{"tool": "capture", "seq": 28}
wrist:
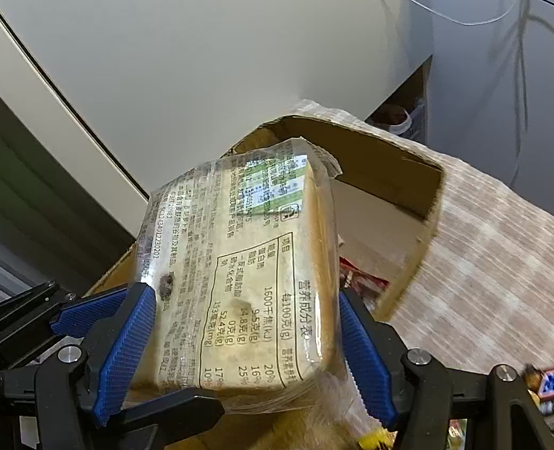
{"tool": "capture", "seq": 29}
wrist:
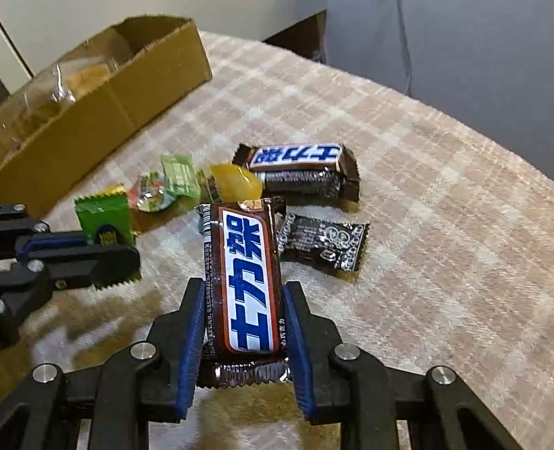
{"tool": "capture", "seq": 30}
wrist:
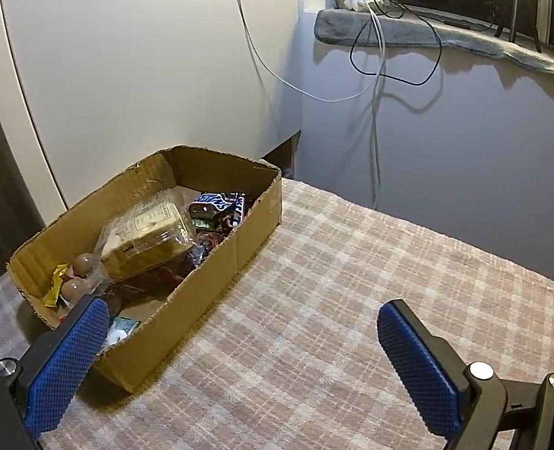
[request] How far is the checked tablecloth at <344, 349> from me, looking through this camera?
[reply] Its depth is about 9.8 in.
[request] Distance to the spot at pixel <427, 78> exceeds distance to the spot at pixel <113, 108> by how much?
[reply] 8.1 in farther.
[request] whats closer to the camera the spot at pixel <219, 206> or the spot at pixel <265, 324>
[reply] The spot at pixel <265, 324> is closest.
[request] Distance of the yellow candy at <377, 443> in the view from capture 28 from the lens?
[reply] Its depth is about 6.4 in.
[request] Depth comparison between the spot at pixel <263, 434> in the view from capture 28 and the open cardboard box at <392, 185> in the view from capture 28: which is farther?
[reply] Farther: the open cardboard box at <392, 185> in the view from capture 28
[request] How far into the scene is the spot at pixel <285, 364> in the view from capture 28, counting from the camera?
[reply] Roughly 3.6 in from the viewpoint.
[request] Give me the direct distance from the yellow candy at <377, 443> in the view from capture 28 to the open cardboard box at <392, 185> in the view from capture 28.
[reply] approx 7.4 in
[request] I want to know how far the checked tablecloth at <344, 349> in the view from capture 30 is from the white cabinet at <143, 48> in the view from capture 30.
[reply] 17.4 in
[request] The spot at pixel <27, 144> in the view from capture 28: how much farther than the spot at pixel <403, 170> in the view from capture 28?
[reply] It's 3.3 in deeper.
